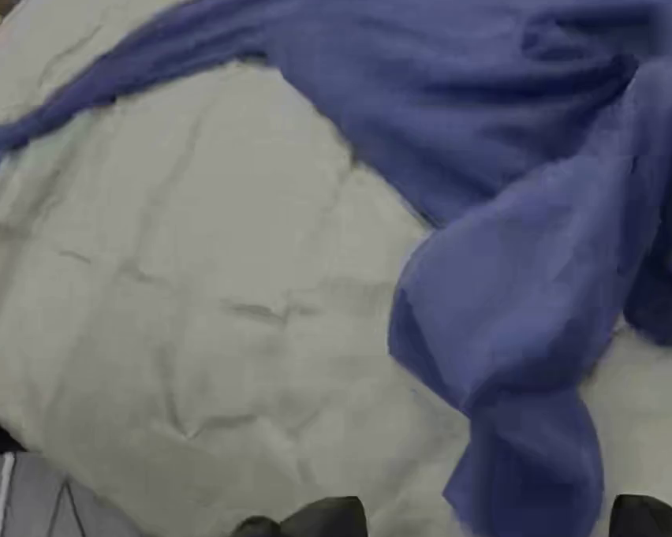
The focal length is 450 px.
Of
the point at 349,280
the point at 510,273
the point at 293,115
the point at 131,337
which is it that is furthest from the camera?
the point at 293,115

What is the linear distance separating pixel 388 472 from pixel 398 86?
18.3 cm

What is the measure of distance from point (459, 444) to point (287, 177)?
5.77 inches

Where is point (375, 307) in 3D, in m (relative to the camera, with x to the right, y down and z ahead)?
(0.015, 0.015, 0.174)

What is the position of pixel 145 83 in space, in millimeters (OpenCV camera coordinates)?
(-152, -135, 313)

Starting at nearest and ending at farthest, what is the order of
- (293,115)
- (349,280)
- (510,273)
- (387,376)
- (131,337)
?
1. (510,273)
2. (387,376)
3. (349,280)
4. (131,337)
5. (293,115)

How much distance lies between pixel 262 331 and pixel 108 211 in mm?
143

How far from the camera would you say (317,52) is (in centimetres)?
25.8

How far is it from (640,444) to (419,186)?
137 mm

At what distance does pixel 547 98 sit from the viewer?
18.8 cm

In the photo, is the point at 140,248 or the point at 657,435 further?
the point at 140,248

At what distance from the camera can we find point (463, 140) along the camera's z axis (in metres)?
0.188

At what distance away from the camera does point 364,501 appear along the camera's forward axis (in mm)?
145

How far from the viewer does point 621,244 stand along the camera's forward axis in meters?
0.096

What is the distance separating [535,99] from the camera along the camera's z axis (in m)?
0.190

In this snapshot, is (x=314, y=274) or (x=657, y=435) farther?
(x=314, y=274)

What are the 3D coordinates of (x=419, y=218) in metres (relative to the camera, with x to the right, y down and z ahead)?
(0.034, -0.021, 0.186)

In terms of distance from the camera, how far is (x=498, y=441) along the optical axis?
0.327 feet

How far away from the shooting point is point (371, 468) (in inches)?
5.87

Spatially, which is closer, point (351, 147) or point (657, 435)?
point (657, 435)

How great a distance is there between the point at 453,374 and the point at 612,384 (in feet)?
0.264

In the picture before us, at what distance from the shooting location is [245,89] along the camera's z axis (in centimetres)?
26.9
